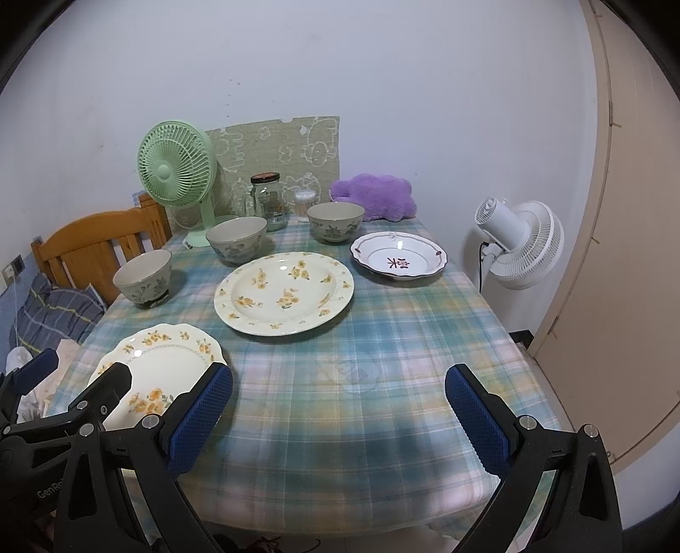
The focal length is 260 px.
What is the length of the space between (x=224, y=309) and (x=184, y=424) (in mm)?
283

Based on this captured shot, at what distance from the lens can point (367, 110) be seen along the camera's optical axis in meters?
0.57

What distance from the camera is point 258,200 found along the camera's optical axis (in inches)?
22.54

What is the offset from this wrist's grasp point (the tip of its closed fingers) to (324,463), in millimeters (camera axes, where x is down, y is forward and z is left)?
(118, 70, 13)

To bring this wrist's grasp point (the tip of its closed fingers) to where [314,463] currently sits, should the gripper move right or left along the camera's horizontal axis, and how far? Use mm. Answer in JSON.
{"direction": "left", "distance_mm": 22}

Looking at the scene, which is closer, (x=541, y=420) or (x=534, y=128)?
(x=541, y=420)

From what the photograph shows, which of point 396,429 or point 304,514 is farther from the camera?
point 396,429

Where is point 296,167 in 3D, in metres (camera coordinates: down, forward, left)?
(-0.340, 0.658, 0.114)

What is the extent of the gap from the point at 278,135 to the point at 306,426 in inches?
26.58

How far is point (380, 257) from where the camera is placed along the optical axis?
492 millimetres

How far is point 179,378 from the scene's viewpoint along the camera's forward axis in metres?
0.26

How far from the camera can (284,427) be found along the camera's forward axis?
0.23 meters

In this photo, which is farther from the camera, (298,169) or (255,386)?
(298,169)

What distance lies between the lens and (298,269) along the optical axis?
437 mm

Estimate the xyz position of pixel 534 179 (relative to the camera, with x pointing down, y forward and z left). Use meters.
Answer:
(-0.402, 0.678, -0.701)

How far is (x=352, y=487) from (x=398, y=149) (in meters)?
0.75

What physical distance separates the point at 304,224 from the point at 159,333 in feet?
1.49

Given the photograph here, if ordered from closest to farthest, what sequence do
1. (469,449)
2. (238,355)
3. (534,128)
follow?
(469,449) → (238,355) → (534,128)

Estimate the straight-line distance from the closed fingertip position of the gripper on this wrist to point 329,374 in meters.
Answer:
0.17

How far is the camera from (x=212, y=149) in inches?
17.41

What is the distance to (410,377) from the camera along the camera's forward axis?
0.28m

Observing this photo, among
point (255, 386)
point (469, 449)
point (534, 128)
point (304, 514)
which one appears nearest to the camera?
point (304, 514)

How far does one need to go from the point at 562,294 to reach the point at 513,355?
101.8 centimetres

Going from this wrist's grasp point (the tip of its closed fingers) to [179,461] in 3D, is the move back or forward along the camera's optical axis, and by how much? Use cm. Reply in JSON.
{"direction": "back", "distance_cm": 7.2}

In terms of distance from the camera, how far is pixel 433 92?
536 millimetres

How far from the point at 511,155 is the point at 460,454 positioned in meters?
0.88

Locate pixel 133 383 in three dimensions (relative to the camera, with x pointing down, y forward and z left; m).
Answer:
(0.118, 0.246, 0.264)
